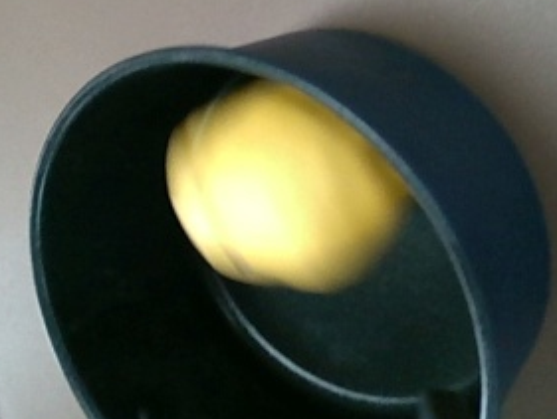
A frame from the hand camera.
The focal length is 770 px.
**Measure how much further back pixel <36, 328> is relative to the pot located at <480, 197>. I need it in centimeters.**
22.4 cm.

**Pixel <488, 227> vs pixel <238, 78>, which is nearer the lens?**
Pixel <488, 227>.

**Is pixel <111, 169> or the potato located at <286, 189> the nearer one?**
The potato located at <286, 189>.

**Next, the distance between the potato located at <286, 189> and pixel <111, 169>. I need it in centimeters.**
8.4 cm.

**Depth of pixel <379, 108> from the viewer? I need it in centimeters.**
21.3 cm.

**what depth is pixel <274, 227> at
I need it in centimeters.**
24.2 cm.

